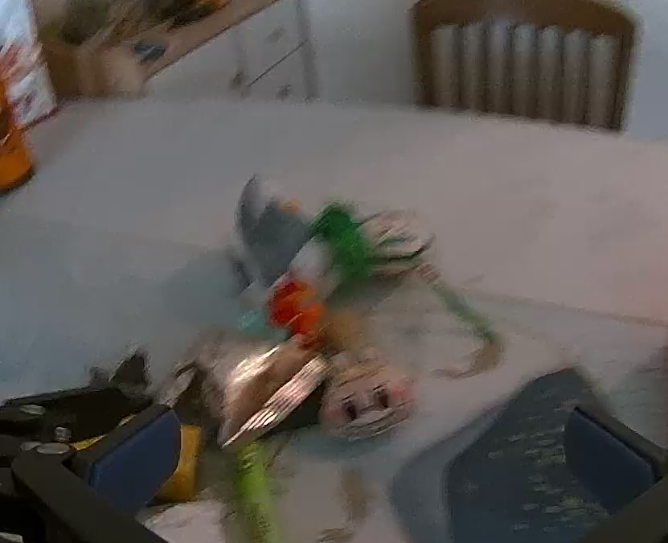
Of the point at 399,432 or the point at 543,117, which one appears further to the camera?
the point at 543,117

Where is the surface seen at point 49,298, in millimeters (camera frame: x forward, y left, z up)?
(484, 248, -23)

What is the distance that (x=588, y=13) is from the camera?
0.993m

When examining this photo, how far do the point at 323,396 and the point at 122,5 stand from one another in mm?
1043

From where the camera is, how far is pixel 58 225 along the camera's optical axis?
1.901 feet

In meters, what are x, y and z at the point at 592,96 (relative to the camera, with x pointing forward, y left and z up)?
(1.102, -0.518, 0.354)

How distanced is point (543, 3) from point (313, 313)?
0.929 metres

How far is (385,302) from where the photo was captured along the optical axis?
43.1 centimetres

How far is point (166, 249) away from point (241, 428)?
9.69 inches

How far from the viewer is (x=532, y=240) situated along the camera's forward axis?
0.466 metres

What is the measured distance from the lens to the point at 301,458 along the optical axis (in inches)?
13.13

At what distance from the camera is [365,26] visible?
4.295ft

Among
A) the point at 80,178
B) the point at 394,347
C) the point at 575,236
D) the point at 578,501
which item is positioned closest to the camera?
the point at 578,501

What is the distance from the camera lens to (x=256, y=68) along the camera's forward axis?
3.869 ft

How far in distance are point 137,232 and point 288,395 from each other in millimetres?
281

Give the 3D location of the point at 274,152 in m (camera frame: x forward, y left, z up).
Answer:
(0.639, 0.065, 0.128)

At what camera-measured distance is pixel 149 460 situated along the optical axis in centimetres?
10.6

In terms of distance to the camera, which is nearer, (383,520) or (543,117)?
(383,520)

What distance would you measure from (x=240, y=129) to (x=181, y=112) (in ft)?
0.423

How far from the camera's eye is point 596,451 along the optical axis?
0.346 feet

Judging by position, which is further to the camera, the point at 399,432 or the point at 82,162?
the point at 82,162

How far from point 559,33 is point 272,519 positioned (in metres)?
1.091

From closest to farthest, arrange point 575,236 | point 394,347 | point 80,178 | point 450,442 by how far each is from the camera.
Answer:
1. point 450,442
2. point 394,347
3. point 575,236
4. point 80,178
